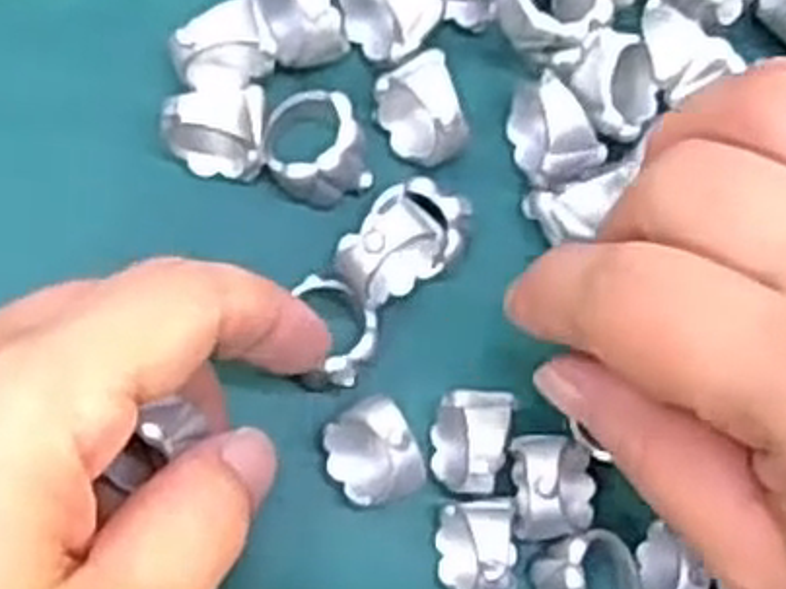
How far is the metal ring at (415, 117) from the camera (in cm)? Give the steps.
Edges: (402, 62), (439, 167)
Physical span ≈ 2.4 cm
Apparent span = sqrt((439 - 402)^2 + (167 - 62)^2) = 111 px
Focal length ≈ 1330 px
Depth = focal length * physical span / apparent span = 1330 * 2.4 / 111 = 28.8 cm
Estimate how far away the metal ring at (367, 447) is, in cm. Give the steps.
Edges: (373, 398), (373, 509)
Physical span ≈ 2.3 cm
Apparent span = 509 - 398 = 111 px
Depth = focal length * physical span / apparent span = 1330 * 2.3 / 111 = 27.6 cm
